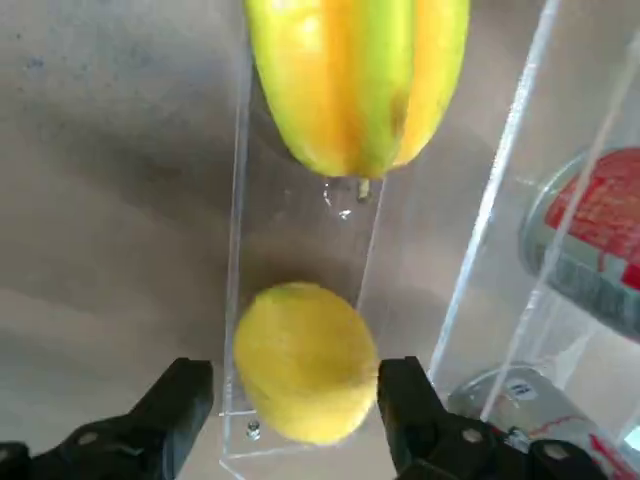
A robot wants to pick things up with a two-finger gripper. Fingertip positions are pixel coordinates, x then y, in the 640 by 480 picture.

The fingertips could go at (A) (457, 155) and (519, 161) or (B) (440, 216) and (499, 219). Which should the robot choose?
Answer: A

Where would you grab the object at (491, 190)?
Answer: [[465, 156], [512, 160]]

